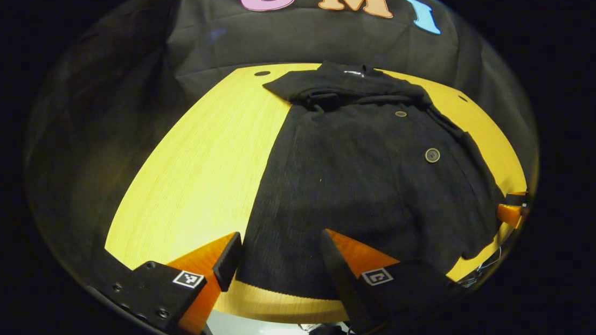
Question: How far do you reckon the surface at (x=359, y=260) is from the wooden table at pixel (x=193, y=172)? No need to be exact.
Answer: around 210 mm

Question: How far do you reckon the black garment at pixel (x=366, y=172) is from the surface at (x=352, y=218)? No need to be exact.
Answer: around 60 mm

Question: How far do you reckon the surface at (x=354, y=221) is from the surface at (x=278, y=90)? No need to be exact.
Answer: around 301 mm

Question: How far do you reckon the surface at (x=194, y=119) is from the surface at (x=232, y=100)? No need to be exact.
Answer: around 97 mm

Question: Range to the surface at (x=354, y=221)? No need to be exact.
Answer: around 136 mm

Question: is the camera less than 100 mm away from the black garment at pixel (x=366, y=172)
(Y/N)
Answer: N

